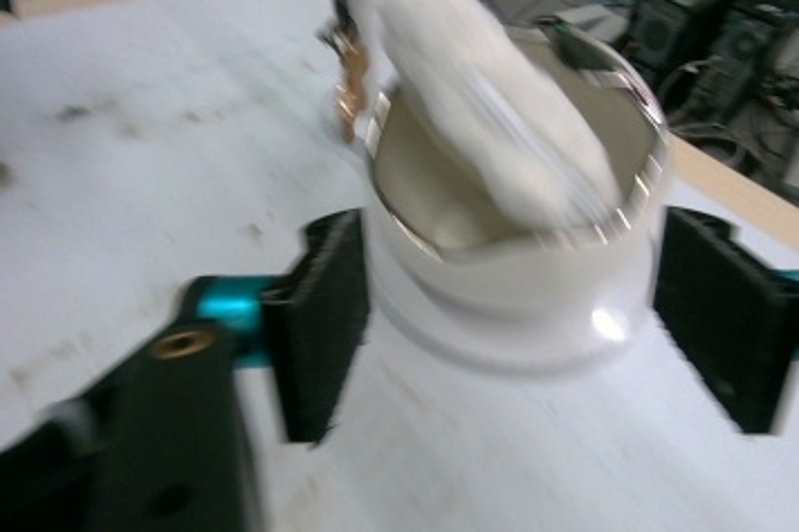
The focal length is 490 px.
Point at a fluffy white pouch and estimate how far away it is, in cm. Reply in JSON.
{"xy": [501, 113], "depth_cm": 15.6}
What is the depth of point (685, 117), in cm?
157.6
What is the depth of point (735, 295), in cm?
8.0
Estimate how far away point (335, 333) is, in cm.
8.7
